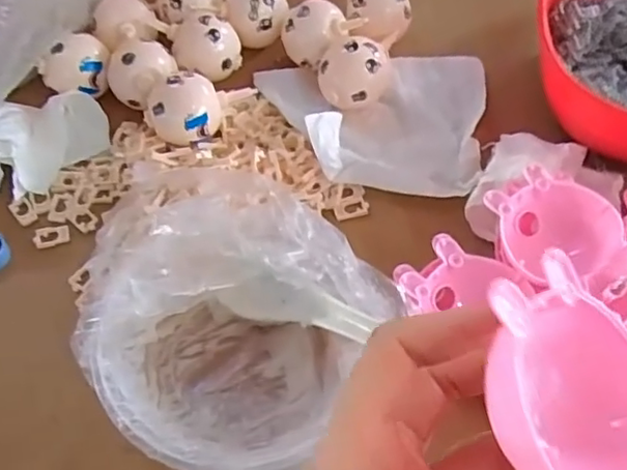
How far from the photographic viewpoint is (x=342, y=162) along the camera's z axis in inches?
16.46

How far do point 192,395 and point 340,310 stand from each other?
0.095 metres

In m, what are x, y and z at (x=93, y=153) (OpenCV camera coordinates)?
(-0.155, -0.057, 0.446)

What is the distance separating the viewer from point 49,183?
43.1 cm

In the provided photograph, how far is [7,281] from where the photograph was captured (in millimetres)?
405

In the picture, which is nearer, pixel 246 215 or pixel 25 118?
pixel 246 215

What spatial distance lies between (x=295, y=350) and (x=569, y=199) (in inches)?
6.74

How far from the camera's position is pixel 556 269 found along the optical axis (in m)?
0.191

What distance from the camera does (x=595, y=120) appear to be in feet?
1.252

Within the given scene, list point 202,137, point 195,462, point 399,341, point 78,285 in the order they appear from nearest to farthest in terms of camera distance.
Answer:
point 399,341, point 195,462, point 78,285, point 202,137

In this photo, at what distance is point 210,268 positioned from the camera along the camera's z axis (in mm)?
360

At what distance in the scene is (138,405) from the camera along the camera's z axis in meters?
0.321

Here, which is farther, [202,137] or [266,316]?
[202,137]

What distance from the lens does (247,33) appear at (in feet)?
1.554

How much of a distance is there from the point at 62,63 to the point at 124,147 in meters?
0.075

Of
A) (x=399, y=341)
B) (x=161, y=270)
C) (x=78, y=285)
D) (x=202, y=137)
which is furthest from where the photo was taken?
(x=202, y=137)

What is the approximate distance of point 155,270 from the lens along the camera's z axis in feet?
1.129

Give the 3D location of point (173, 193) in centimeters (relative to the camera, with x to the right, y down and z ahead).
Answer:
(-9.2, -2.8, 41.7)

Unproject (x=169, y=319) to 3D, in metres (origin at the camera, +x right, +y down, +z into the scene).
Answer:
(-0.085, 0.050, 0.372)

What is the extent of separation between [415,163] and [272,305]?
5.61 inches

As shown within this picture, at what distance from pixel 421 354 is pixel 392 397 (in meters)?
0.016

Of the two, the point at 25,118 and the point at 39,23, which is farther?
the point at 25,118

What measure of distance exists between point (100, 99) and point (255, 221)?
180 mm
